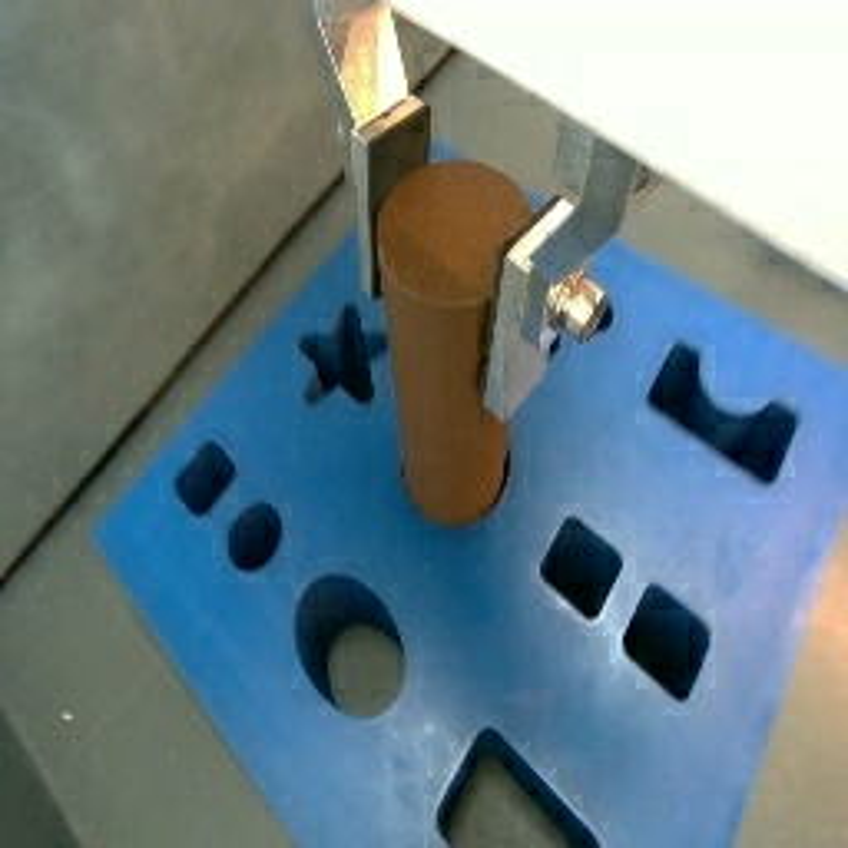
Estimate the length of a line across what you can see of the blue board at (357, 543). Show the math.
Physical span ≈ 28.0 cm
Edge pixels: (101, 543), (829, 543)
Span in the image = 829 − 101 = 728 px
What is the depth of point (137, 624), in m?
0.253
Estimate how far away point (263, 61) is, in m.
0.334
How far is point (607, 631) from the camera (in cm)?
17.9
